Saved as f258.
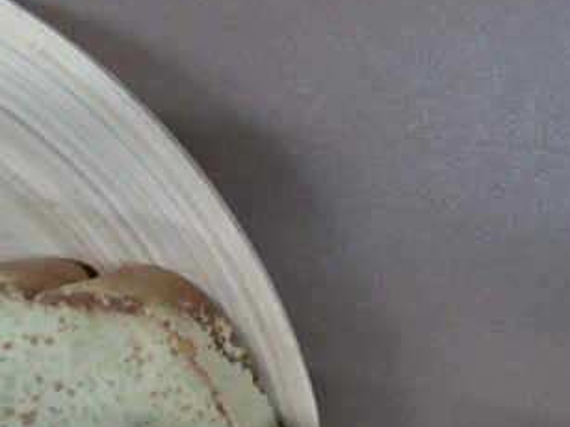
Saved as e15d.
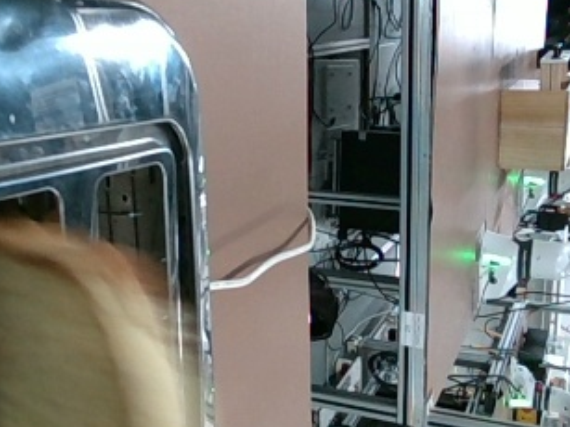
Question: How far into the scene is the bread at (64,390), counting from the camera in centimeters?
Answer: Estimated at 17.3 cm.

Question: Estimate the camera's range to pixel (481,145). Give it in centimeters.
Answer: About 196.9 cm.

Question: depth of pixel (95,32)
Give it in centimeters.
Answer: Its depth is about 21.2 cm.

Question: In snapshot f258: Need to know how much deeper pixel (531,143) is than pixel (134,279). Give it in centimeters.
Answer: It's 4.1 cm farther away.

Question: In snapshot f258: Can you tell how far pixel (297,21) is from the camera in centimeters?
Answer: It's about 19.5 cm away.

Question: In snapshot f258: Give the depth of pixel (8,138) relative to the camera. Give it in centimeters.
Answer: Looks like 16.3 cm.

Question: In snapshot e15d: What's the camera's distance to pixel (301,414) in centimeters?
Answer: 87.9 cm or so.

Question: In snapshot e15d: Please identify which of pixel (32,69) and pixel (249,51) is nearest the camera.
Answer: Pixel (32,69) is closer to the camera.

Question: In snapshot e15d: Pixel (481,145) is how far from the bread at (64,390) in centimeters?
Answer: The distance is about 190.6 cm.

